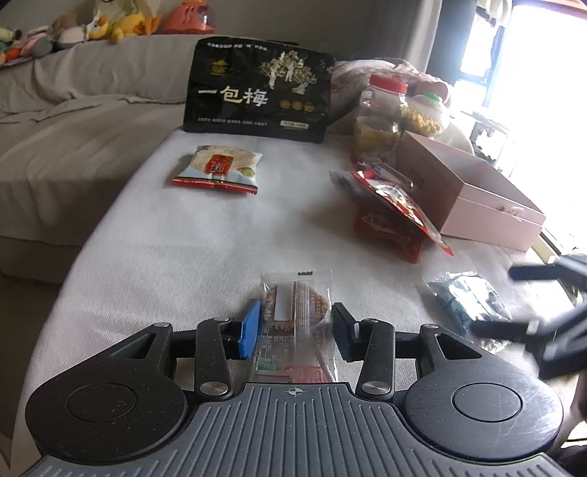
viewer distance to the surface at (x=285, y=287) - 16.3 centimetres
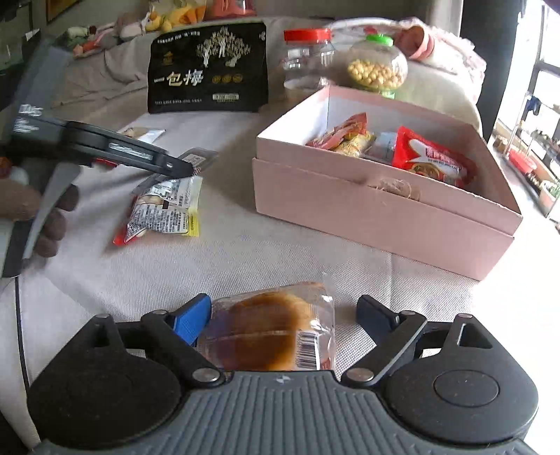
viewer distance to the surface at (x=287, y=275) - 17.8 centimetres
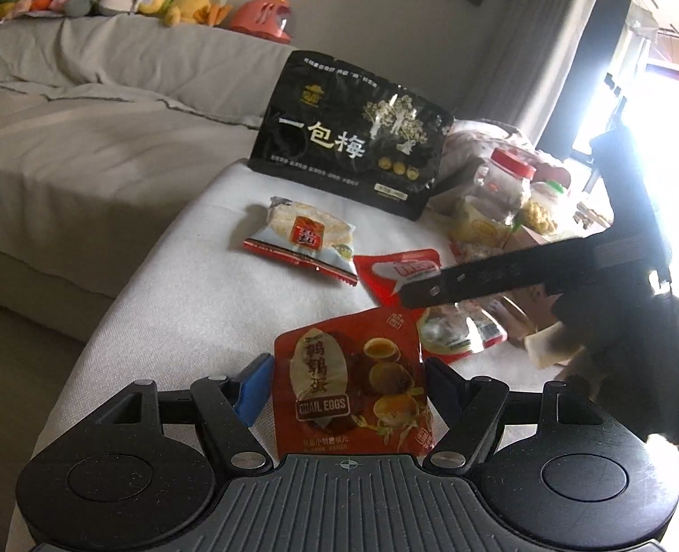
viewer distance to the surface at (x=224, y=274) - 21.2 centimetres
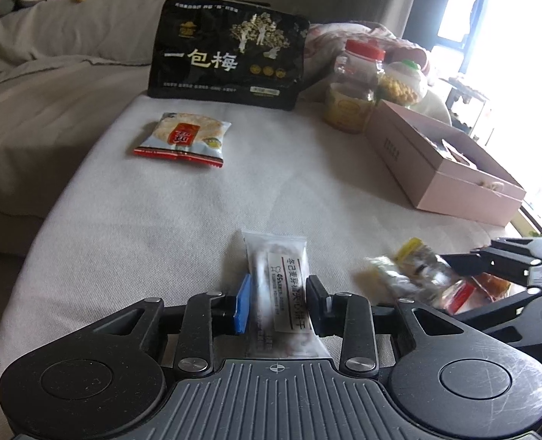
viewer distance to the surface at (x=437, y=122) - 41.6 centimetres
